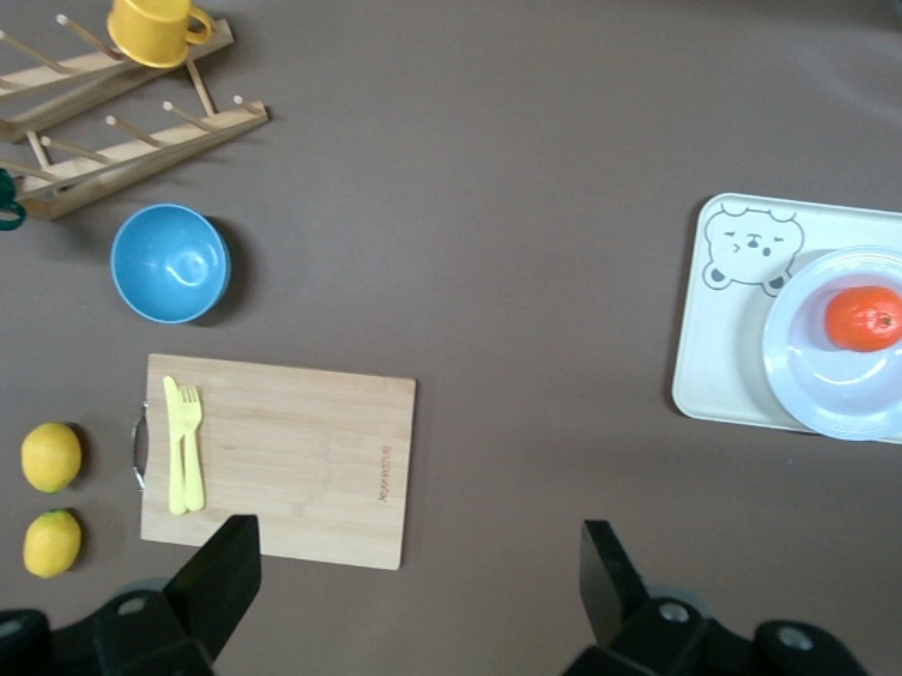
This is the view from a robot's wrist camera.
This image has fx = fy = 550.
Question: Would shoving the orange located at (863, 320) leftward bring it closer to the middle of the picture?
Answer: yes

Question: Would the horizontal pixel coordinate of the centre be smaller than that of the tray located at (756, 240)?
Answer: yes

